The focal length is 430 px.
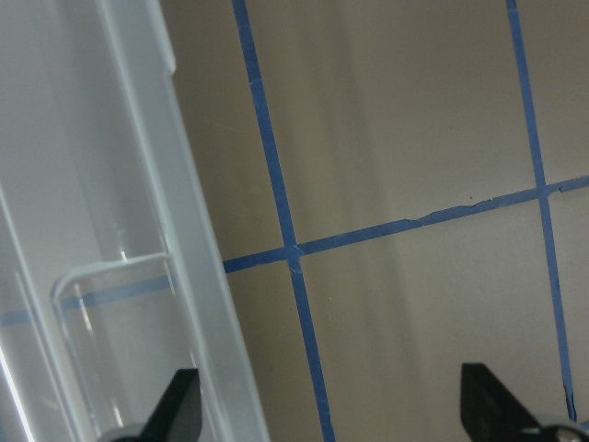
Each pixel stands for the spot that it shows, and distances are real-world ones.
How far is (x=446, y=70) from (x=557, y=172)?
0.14 meters

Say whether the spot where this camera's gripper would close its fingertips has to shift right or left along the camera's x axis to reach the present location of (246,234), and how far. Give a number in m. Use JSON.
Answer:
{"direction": "left", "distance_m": 0.052}

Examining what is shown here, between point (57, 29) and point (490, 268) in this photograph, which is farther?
point (490, 268)

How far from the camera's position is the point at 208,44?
0.33 meters

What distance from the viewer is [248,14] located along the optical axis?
1.079 ft

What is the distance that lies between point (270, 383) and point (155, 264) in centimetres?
13.6

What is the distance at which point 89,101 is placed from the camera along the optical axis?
311mm

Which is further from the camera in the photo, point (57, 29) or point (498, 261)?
point (498, 261)

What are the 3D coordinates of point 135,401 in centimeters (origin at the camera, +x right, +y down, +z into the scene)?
(-12.6, 14.2, 33.4)

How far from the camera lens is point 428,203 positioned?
1.220ft

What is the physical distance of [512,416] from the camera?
0.11 meters

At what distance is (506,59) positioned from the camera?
376mm

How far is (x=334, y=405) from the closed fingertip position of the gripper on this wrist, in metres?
0.23

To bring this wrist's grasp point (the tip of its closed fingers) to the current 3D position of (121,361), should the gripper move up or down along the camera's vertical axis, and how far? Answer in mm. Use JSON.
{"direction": "down", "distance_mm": 51}

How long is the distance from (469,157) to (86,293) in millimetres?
333

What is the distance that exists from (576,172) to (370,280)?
0.22 metres

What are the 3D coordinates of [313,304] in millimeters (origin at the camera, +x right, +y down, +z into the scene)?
(14, 70, 358)

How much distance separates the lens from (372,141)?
0.36m

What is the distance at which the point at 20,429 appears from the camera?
317mm

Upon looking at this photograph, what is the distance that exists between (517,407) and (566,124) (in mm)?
366

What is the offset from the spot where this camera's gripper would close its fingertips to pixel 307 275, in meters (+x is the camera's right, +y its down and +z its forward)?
(-0.002, -0.012, 0.195)

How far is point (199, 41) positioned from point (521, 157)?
0.29 metres

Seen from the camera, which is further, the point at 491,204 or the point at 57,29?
the point at 491,204

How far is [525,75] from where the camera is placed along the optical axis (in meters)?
0.38

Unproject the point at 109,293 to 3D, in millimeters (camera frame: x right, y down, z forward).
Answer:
(-142, 55, 324)
